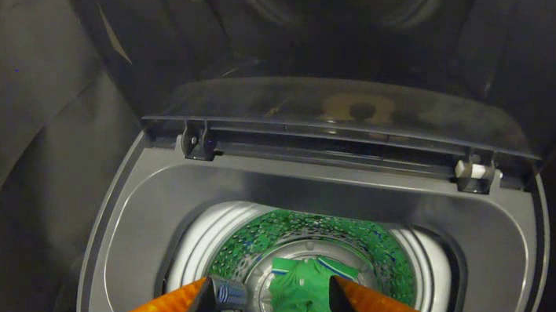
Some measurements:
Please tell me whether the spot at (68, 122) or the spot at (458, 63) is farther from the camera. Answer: the spot at (68, 122)
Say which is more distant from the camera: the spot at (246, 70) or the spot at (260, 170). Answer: the spot at (260, 170)
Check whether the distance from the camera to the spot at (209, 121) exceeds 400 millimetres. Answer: no
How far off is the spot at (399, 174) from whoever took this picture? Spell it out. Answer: one hundred eighty millimetres
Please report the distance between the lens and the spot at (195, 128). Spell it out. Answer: two hundred fifteen millimetres
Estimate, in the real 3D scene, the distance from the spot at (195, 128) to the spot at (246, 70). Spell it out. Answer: eighty-two millimetres
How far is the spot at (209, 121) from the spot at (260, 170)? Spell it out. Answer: sixty-three millimetres
